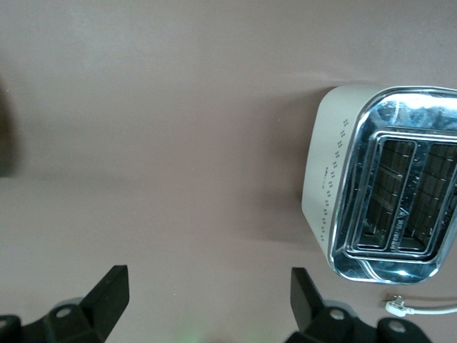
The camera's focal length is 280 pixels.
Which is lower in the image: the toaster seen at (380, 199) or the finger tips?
In the image, the finger tips appear lower than the toaster seen at (380, 199).

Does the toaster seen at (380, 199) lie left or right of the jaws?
Easy: right.

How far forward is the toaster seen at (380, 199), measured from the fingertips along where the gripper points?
Approximately 195 mm.

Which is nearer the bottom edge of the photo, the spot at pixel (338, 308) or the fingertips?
The spot at pixel (338, 308) is closer to the bottom edge than the fingertips.

